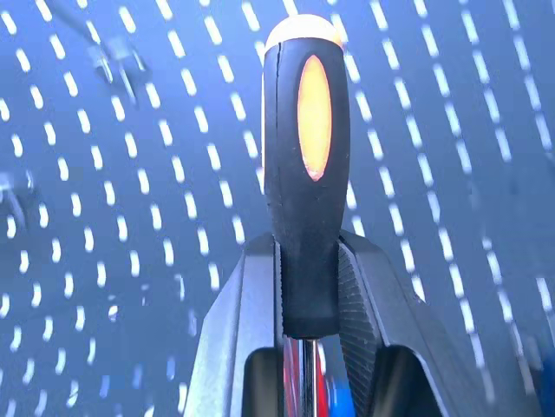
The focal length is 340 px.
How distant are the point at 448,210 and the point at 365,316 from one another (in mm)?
117

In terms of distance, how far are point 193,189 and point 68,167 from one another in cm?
6.5

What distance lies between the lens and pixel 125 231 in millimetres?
167

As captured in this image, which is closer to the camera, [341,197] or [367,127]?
[341,197]

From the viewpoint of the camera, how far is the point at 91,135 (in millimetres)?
168

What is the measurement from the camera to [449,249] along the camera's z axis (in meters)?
0.163

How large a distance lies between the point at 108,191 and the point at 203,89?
6.8 cm

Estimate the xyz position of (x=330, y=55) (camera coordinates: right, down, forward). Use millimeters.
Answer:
(13, -38, 83)

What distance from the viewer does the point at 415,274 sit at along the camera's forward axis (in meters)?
0.164

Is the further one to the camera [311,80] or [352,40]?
[352,40]

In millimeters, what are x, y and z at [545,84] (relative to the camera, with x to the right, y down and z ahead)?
(126, -59, 159)

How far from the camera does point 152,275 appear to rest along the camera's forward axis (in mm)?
166

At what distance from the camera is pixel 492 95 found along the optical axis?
16.1cm

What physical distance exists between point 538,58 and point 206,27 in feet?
0.518

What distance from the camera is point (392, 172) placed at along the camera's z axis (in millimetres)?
164

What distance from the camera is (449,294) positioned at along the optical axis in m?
0.163

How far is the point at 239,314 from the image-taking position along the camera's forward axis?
0.067 metres

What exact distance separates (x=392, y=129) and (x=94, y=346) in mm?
181

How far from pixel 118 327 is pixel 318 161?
0.141 m

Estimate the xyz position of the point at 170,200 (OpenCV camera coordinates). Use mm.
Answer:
(-52, -5, 166)

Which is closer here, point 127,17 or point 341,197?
point 341,197
